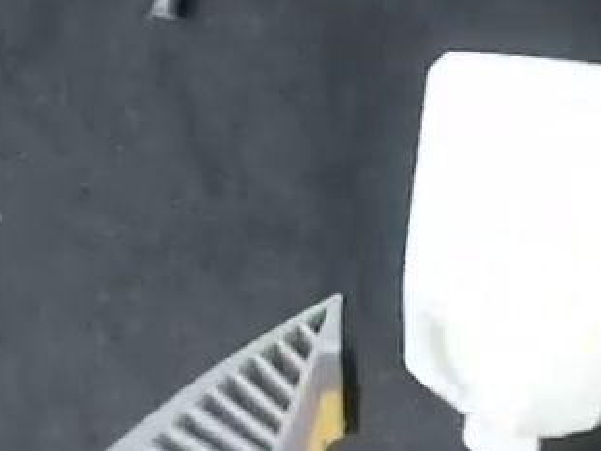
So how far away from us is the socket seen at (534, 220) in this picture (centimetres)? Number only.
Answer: 10.7
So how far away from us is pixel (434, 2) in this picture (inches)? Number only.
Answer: 5.3
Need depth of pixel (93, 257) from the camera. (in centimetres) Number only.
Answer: 15.2
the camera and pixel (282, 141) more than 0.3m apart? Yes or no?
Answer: No
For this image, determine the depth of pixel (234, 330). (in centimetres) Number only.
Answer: 14.8
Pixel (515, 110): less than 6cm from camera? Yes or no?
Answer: No
